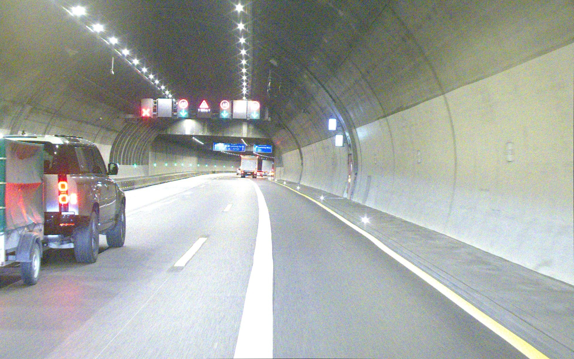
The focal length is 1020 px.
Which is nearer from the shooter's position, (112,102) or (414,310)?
(414,310)

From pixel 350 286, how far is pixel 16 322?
4.61 metres

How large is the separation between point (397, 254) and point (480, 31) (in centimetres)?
409

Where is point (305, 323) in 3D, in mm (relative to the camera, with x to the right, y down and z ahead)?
(203, 1427, 9954)

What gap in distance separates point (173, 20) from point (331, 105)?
873cm

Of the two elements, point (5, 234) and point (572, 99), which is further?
point (572, 99)

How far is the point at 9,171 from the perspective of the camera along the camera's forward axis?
38.9ft

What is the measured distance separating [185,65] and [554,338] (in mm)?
61292

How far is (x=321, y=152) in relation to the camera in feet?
241

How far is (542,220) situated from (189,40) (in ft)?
137

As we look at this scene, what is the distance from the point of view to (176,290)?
12.3 metres

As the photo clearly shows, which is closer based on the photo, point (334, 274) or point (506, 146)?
point (334, 274)

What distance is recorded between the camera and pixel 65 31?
4359cm

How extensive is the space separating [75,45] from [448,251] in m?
32.6

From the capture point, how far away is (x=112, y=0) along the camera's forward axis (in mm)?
40513

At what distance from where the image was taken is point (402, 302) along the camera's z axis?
458 inches

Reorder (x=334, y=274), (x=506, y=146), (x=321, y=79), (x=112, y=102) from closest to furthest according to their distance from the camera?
1. (x=334, y=274)
2. (x=506, y=146)
3. (x=321, y=79)
4. (x=112, y=102)

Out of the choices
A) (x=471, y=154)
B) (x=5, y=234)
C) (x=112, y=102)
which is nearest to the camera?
(x=5, y=234)

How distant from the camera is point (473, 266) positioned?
15.5 metres

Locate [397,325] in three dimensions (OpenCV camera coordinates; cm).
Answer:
(110, 146, 1004)

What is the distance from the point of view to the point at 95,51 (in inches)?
2026

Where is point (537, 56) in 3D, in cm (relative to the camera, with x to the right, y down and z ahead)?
(357, -167, 1449)

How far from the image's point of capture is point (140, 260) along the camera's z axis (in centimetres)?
1595
